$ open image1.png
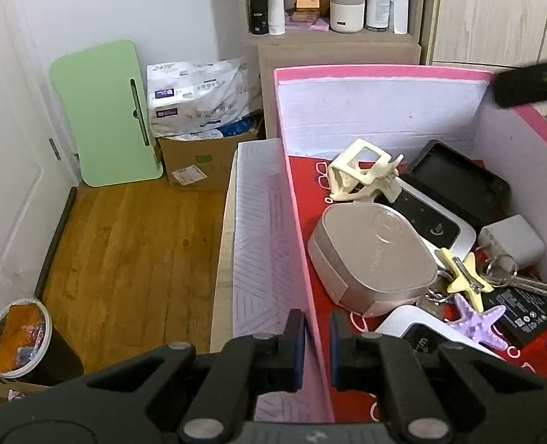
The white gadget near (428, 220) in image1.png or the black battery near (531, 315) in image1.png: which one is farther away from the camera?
the white gadget
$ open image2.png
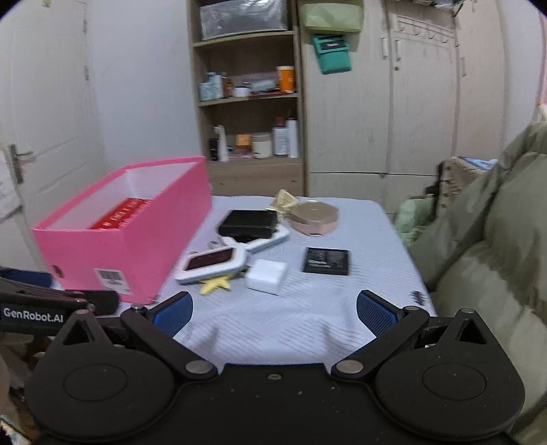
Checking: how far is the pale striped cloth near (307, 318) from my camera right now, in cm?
27.4 cm
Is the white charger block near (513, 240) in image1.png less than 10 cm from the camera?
no
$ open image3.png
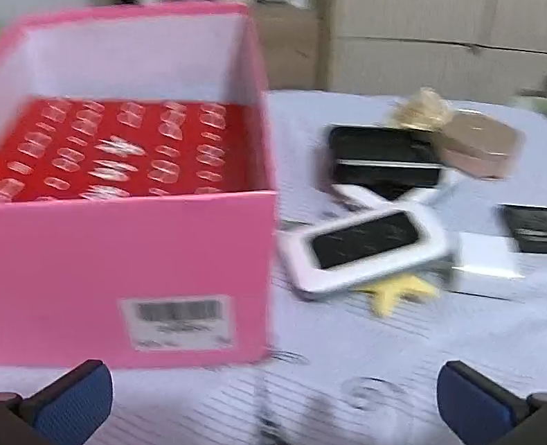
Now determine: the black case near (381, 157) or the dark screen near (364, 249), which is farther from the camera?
the black case
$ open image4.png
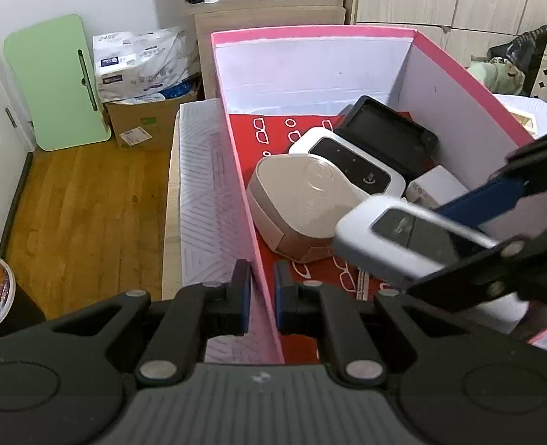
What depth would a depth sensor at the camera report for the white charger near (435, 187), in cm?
27.2 cm
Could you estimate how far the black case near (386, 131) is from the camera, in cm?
31.2 cm
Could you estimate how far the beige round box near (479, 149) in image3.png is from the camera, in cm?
41.9 cm
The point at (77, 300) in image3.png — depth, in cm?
21.9 cm
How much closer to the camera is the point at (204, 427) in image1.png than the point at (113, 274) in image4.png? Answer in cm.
99.4 cm
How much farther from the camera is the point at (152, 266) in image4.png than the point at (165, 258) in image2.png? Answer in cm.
74.1 cm
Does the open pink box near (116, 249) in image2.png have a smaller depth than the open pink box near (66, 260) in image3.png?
no
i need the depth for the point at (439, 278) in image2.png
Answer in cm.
51.8 cm
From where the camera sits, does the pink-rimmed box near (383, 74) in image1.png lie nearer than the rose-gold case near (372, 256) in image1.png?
no
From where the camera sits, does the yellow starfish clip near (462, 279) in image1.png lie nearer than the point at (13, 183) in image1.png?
yes
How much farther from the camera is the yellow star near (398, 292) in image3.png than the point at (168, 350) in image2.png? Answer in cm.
23.8 cm
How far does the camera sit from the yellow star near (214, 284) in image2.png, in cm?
31.3 cm
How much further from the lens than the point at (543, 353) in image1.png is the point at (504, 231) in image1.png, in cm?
6.3 cm
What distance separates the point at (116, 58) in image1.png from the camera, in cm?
128.7 cm
